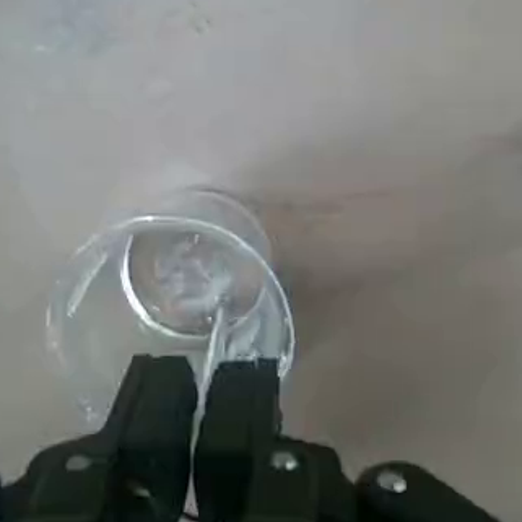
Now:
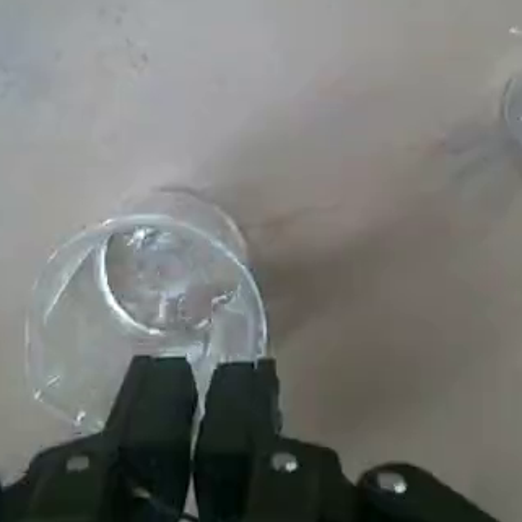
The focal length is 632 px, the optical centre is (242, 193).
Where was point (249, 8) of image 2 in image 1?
out of view
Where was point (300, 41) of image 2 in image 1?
[369, 20]
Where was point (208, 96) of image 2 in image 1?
[270, 68]
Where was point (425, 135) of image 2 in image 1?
[489, 128]
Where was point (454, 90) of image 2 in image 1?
out of view
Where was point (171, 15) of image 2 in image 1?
out of view
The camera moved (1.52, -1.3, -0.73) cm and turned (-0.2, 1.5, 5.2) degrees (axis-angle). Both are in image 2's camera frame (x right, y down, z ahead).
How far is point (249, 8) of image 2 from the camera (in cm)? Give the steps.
Match in image 1: out of view, so can't triangulate
Depth by eye ≈ 28.3 cm
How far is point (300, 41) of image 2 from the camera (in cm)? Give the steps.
Match in image 1: (369, 20)
Lens distortion: small
Without the rotation = (369, 20) rotated by (0.2, -1.5, -5.2) degrees = (336, 8)
Disparity in x = 336 - 300 = 36 px
Pixels from centre = 336 - 242 = 94 px
Depth = (focal length × move right - pixels from centre × move ahead) / disparity = (632 × 1.52 - 94 × (-0.73)) / 36 = (960.64 - (-68.62)) / 36 = 1029.26 / 36 = 28.6 cm
